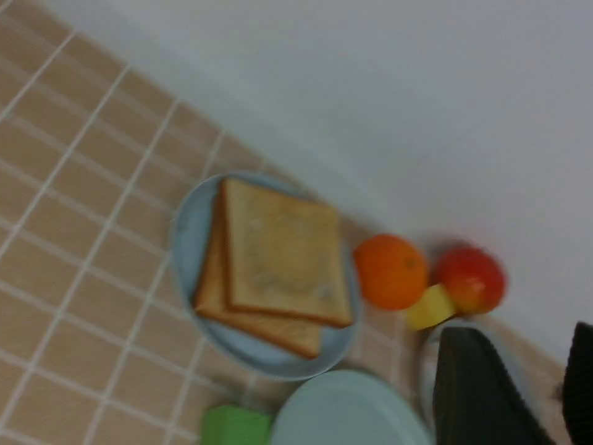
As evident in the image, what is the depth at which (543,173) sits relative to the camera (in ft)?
1.717

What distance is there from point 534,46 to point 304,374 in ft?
1.027

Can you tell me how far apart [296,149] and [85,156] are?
8.63 inches

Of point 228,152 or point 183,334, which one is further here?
point 228,152

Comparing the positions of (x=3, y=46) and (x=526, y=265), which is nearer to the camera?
(x=3, y=46)

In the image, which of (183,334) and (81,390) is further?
(183,334)

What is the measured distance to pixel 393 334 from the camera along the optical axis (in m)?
0.546

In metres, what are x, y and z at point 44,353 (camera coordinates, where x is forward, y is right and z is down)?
(0.348, -0.155, 0.080)

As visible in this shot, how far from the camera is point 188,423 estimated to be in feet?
1.256

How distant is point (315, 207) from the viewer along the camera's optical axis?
0.500 meters

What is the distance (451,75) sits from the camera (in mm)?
471

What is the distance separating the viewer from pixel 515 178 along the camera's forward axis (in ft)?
1.764

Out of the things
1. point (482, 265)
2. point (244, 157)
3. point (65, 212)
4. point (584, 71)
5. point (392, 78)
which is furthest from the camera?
point (482, 265)

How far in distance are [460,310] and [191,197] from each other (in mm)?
314

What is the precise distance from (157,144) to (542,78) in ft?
1.050

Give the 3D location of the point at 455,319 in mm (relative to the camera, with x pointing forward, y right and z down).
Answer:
(595, 171, 104)

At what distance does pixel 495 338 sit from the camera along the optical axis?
0.644 metres

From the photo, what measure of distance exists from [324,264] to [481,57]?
0.697ft

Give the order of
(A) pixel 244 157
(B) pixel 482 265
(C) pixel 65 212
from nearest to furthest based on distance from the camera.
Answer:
(C) pixel 65 212
(A) pixel 244 157
(B) pixel 482 265

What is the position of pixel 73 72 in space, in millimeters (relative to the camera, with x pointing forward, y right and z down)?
(451, -177, -119)

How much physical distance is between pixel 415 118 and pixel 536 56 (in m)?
0.115

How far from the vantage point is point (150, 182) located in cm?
45.0

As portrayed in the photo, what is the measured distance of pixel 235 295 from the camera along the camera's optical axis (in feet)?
1.333
